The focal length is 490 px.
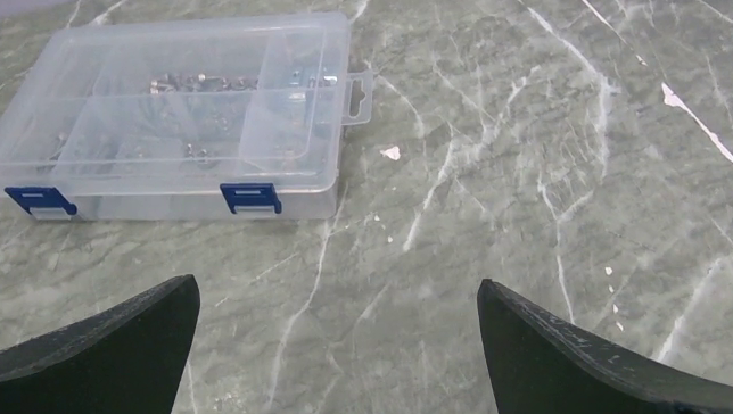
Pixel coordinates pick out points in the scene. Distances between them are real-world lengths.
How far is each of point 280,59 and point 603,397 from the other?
0.273 m

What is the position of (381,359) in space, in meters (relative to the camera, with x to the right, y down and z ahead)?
(0.007, 0.072, 0.229)

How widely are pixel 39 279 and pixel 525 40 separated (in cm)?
34.7

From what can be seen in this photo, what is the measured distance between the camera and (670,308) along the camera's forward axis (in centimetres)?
23.2

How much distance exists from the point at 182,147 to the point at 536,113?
218mm

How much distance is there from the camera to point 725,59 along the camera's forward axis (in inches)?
12.88

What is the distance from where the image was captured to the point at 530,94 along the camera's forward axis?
0.323 meters

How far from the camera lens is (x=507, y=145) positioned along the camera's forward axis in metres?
0.300

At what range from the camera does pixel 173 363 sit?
0.422ft

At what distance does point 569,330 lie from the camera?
101 mm

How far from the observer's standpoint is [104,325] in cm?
9.8

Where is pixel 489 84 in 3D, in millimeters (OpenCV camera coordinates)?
(82, -81, 332)

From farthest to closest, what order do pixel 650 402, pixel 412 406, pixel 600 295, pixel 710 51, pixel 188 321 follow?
pixel 710 51, pixel 600 295, pixel 412 406, pixel 188 321, pixel 650 402

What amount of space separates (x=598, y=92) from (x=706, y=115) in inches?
2.46

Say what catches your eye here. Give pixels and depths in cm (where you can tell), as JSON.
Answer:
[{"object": "bare table", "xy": [558, 218], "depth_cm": 26.6}, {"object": "clear box", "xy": [171, 116]}]

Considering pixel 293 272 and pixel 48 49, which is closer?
pixel 293 272

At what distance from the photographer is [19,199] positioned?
25.9cm

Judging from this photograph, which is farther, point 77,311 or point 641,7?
point 641,7
